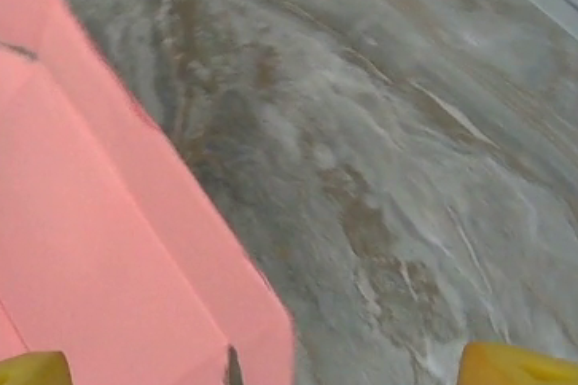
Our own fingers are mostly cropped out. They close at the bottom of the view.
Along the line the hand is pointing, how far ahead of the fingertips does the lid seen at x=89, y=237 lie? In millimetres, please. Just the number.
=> 150
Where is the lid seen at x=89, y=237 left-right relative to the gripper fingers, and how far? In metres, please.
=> 0.071 left
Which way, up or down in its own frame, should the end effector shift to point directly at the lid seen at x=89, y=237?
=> down
